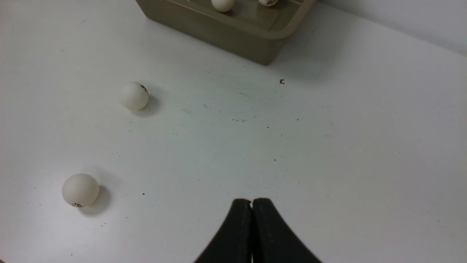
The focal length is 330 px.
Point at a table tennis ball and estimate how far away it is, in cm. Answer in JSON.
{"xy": [80, 190], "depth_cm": 39.7}
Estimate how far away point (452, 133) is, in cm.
48.4
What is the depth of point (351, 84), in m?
0.525
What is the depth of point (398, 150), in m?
0.468
